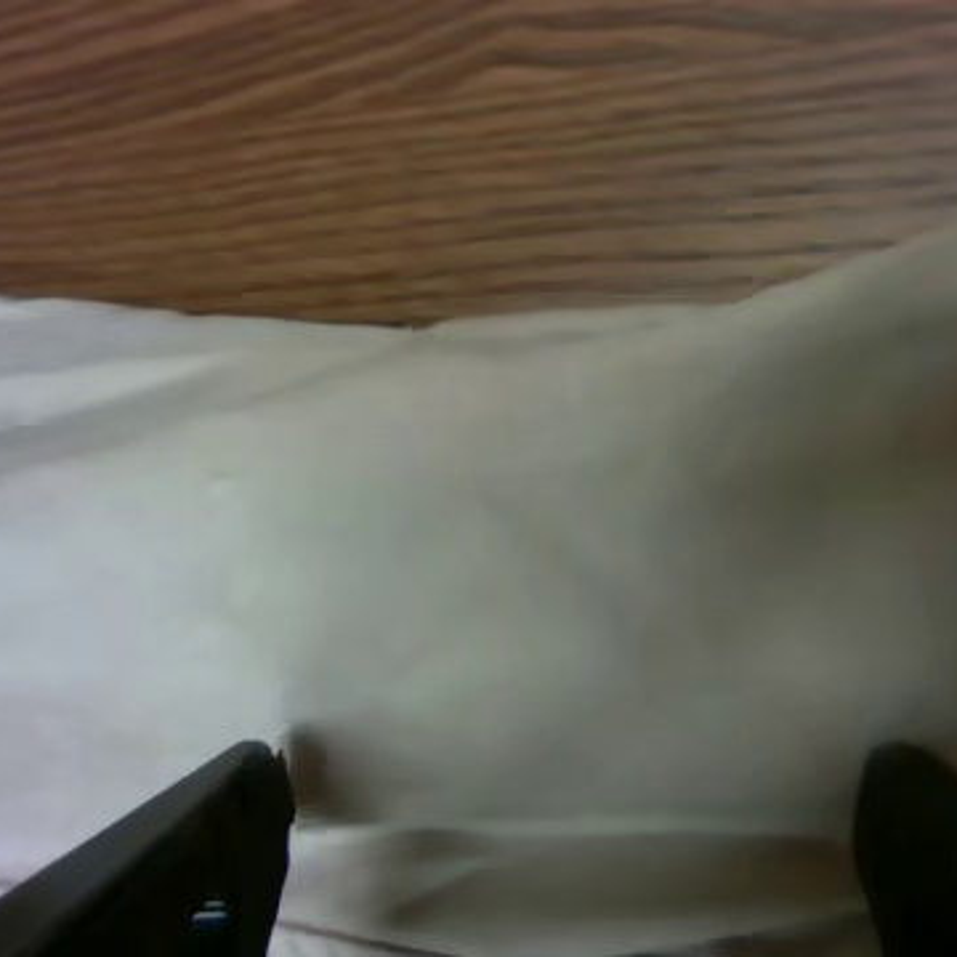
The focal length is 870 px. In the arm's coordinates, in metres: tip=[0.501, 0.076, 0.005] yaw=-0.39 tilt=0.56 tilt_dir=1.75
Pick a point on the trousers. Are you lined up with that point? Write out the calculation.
Trousers: at (610, 556)
Spot straight below the gripper: (611, 755)
Gap right in the picture: about 0.000 m
Gap up in the picture: about 0.025 m
Picture right, in the arm's axes = (cos(yaw), sin(yaw)) = (cos(-0.39), sin(-0.39)) = (0.925, -0.380)
Picture up, in the arm's axes = (-sin(yaw), cos(yaw)) = (0.380, 0.925)
Move = gap right * picture right + gap up * picture up = 0.000 * (0.925, -0.380) + 0.025 * (0.380, 0.925) = (0.010, 0.023) m
Goal = tip + move = (0.501, 0.076) + (0.010, 0.023) = (0.511, 0.099) m
Distance to move = sqrt(0.010^2 + 0.023^2) = 0.025 m
Lined up (within 0.02 m)? 0.025 >= 0.02, so no
